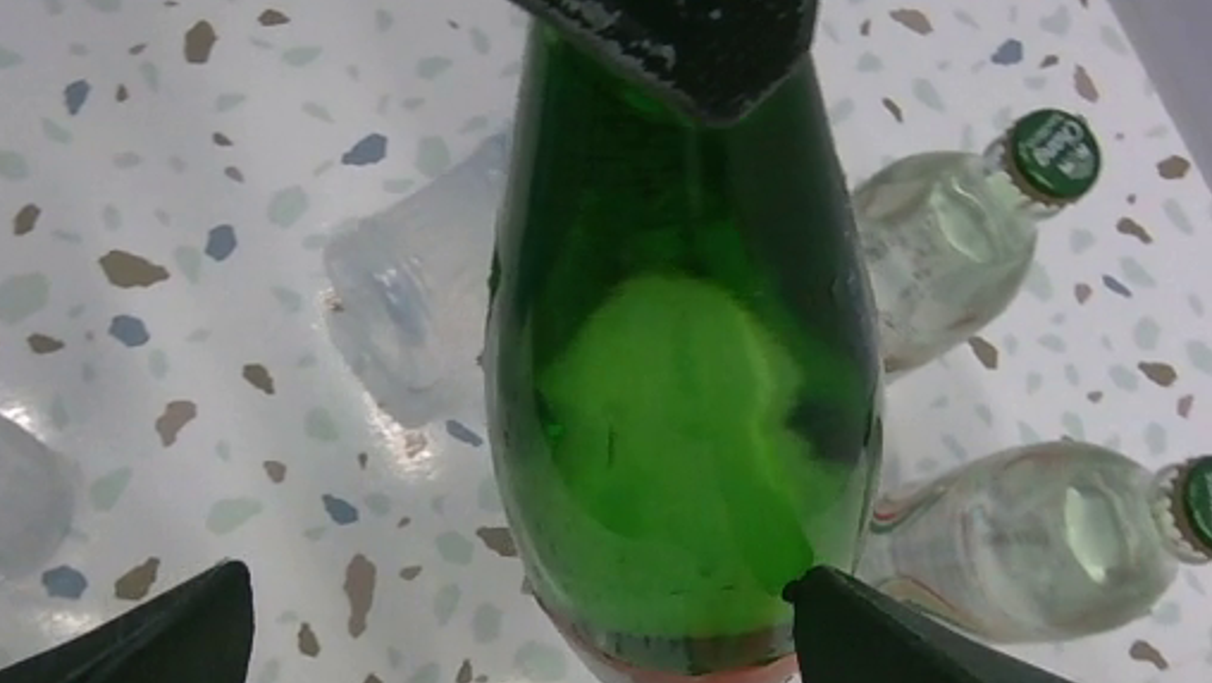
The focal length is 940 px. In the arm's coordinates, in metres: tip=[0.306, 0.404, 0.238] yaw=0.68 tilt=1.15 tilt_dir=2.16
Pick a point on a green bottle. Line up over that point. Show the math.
Green bottle: pixel (683, 371)
Spot straight below the gripper: (419, 670)
Offset right in the image ~ 0.012 m
Offset up in the image ~ 0.021 m
Image right, in the arm's axes = (cos(yaw), sin(yaw)) = (cos(0.68), sin(0.68)) = (0.778, 0.629)
Image up, in the arm's axes = (-sin(yaw), cos(yaw)) = (-0.629, 0.778)
Move = offset right * image right + offset up * image up = 0.012 * (0.778, 0.629) + 0.021 * (-0.629, 0.778) = (-0.004, 0.024) m
Target = tip + move = (0.306, 0.404) + (-0.004, 0.024) = (0.302, 0.428) m
Distance to move = sqrt((-0.004)**2 + 0.024**2) = 0.024 m
Lined up already (within 0.02 m)? 0.024 >= 0.02, so no
